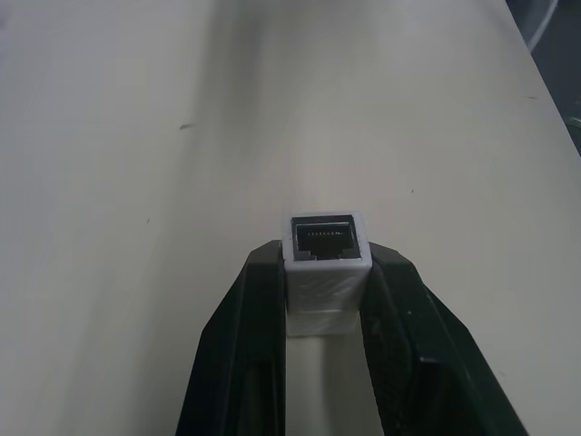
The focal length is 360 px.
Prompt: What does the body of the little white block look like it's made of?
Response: It looks like it's made of plastic.

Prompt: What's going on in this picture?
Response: Two dark gripper fingers are holding a small white block with a socket in its end, above a pale surface with a few marks on it.

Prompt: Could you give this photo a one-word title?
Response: Gripped

Prompt: Can you estimate how far the white coupler seen at (325, 264) is from the spot at (238, 64)?
Response: 0.132 metres.

Prompt: What distance is the white coupler seen at (325, 264) from the camera at?
Response: 0.079 metres.

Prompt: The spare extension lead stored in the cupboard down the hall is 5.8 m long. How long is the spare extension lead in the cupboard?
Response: The spare extension lead is 5.8 m long.

